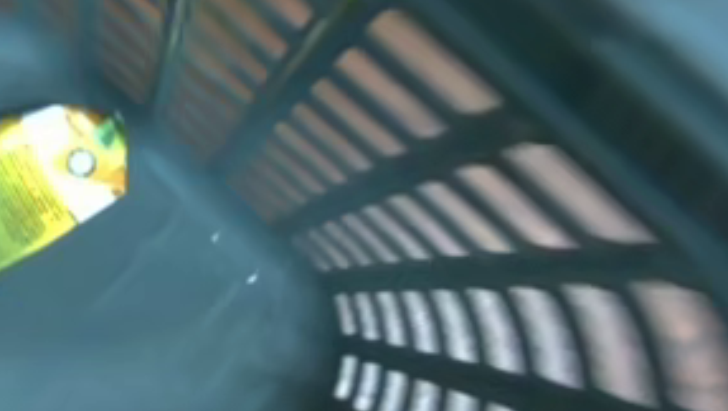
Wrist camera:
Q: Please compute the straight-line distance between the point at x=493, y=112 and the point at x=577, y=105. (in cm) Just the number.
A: 2.0
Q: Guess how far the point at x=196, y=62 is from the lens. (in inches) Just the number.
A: 9.5
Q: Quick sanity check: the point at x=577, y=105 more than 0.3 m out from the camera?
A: No.
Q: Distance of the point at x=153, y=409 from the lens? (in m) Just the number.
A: 0.336
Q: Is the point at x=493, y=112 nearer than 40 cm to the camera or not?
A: Yes.
